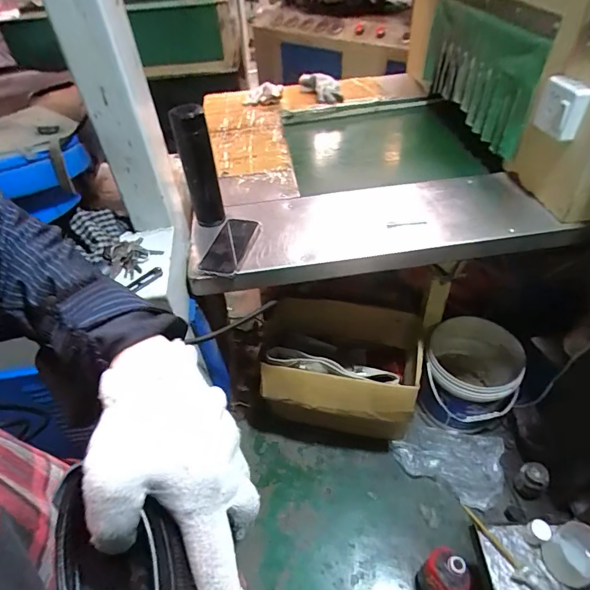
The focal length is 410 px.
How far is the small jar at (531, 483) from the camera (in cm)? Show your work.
Edges: (531, 462), (531, 500)
Physical span ~ 10.3 cm
Span in the image = 500 - 462 = 38 px
Depth = focal length * physical span / span in the image = 410 * 10.3 / 38 = 111.1 cm
